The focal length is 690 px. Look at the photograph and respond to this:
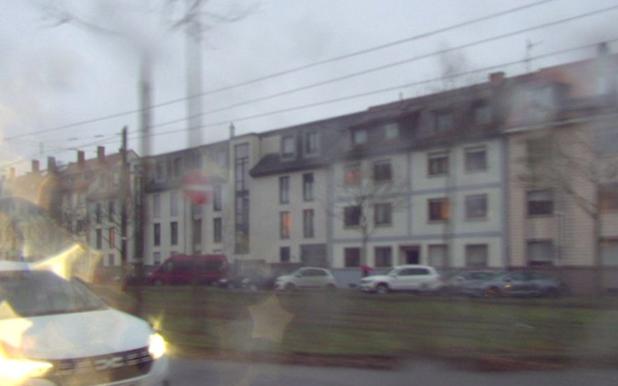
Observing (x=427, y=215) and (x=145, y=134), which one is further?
(x=427, y=215)

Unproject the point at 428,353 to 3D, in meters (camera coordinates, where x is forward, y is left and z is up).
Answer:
(9.05, -1.60, -2.09)

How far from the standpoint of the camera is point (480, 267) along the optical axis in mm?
43635

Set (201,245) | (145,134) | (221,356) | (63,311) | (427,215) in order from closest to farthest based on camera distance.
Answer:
1. (63,311)
2. (221,356)
3. (145,134)
4. (427,215)
5. (201,245)

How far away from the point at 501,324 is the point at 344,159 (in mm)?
36617

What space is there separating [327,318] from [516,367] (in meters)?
9.34

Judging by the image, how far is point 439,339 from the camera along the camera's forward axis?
11672 mm

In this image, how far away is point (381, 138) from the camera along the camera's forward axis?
167 ft

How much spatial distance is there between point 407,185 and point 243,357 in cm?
3910

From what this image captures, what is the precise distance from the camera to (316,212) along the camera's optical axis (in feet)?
176

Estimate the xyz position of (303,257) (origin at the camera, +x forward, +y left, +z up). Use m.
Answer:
(54.84, 0.41, -5.08)

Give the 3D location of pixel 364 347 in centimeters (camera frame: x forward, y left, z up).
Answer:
(986, -81, -218)

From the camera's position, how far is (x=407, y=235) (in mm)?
47578

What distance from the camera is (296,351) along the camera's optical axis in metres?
9.55

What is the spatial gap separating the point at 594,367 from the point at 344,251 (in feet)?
141

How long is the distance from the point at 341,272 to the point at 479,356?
4269cm

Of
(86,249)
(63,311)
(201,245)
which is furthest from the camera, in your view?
(86,249)

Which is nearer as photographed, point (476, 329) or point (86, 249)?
point (476, 329)

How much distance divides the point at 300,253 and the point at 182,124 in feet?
143

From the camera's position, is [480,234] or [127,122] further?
[480,234]

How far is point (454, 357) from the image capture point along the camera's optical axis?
8.97 m

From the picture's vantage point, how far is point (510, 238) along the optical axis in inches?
1661

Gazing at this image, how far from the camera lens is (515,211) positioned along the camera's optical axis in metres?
42.2
